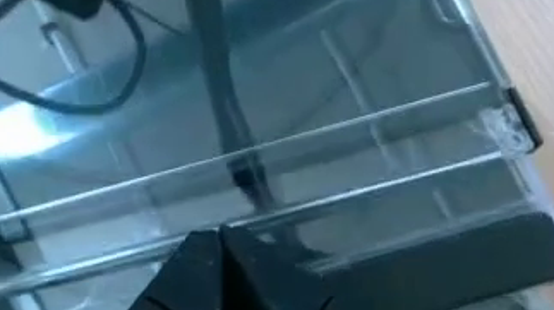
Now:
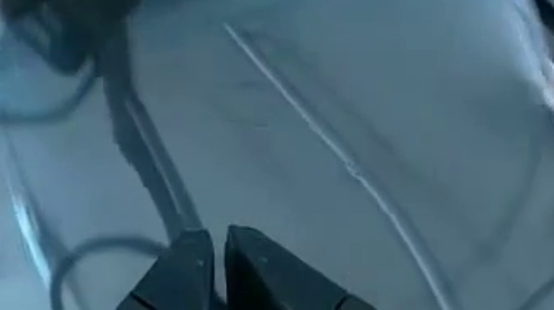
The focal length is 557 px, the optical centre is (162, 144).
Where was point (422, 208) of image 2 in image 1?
[413, 22]
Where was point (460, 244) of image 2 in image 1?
[449, 52]
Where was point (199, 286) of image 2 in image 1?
on the gripper
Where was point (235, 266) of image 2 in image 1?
on the gripper
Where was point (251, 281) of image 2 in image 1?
on the gripper
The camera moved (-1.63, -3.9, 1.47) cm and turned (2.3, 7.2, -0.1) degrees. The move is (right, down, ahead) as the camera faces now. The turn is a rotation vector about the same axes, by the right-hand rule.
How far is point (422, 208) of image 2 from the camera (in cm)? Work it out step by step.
Same point in image 1: (413, 22)
Lens distortion: small
Without the rotation = (413, 22) rotated by (-2.3, -7.2, 0.1) degrees = (332, 51)
Disparity in y = 51 - 208 = -157 px
Pixels from centre = 51 - 144 = -93 px
Depth = (focal length * move down - pixels from centre * move ahead) / disparity = (557 * (-3.9) - (-93) * 1.47) / (-157) = (-2172.3 - (-136.71)) / (-157) = -2035.59 / (-157) = 13.0 cm
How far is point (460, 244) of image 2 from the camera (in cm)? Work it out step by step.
Same point in image 1: (449, 52)
Lens distortion: small
Without the rotation = (449, 52) rotated by (-2.3, -7.2, 0.1) degrees = (364, 80)
Disparity in y = 80 - 244 = -164 px
Pixels from centre = 80 - 144 = -64 px
Depth = (focal length * move down - pixels from centre * move ahead) / disparity = (557 * (-3.9) - (-64) * 1.47) / (-164) = (-2172.3 - (-94.08)) / (-164) = -2078.22 / (-164) = 12.7 cm
